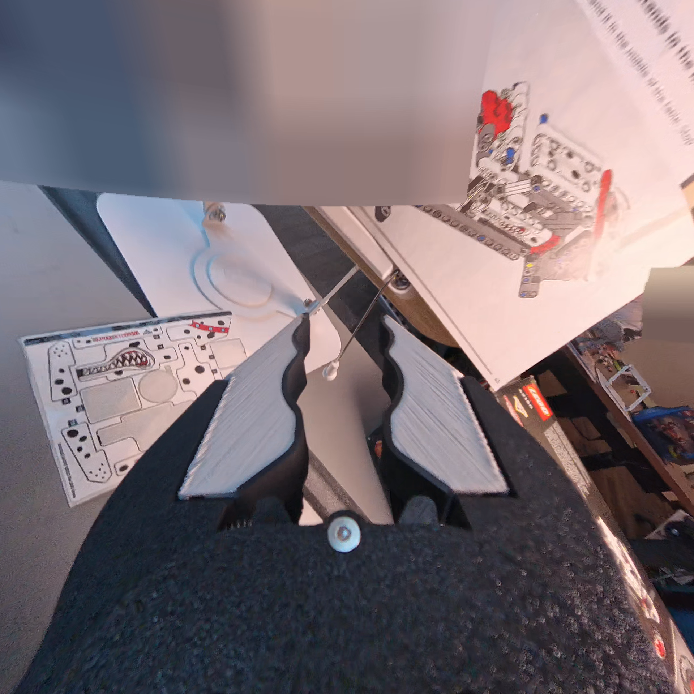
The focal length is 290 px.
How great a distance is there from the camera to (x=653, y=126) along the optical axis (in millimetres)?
134

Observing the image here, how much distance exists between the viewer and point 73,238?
22.4 cm

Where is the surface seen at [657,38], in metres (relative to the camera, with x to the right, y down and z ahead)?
(0.135, -0.134, 0.126)

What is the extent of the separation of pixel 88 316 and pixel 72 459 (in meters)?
0.098

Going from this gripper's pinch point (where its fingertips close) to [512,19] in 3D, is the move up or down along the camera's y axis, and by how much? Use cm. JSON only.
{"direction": "up", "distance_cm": 12.8}

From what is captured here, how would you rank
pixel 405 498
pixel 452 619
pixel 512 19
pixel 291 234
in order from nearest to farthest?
pixel 452 619 < pixel 405 498 < pixel 512 19 < pixel 291 234

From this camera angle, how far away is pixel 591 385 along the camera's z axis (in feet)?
4.071

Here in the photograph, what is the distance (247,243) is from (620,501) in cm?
339.8

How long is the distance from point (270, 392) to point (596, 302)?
0.172 m

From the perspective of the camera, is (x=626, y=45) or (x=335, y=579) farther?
(x=626, y=45)

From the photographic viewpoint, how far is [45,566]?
145 millimetres

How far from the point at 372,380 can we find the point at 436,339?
0.190m

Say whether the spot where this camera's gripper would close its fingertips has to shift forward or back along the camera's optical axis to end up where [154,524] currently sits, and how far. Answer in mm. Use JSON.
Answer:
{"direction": "back", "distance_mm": 96}

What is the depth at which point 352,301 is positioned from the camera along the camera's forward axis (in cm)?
42.6

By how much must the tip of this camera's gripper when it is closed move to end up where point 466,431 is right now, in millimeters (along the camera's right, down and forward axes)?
(31, 37, -77)

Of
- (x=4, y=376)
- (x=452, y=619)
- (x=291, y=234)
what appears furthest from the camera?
(x=291, y=234)

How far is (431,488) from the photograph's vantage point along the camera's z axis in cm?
6.5

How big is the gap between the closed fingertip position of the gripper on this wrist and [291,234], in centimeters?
28.5

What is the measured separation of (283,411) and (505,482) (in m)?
0.057

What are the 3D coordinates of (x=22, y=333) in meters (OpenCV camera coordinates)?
(-0.201, -0.008, 0.181)

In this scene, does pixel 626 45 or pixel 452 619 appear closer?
pixel 452 619

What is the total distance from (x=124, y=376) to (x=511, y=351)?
24.6 centimetres

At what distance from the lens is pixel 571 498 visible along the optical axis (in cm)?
6.1

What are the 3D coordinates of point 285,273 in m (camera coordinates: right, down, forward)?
(-0.071, -0.085, 0.337)

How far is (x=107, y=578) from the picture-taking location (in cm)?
4.9

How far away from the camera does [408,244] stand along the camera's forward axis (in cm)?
15.2

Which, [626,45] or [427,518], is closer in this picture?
[427,518]
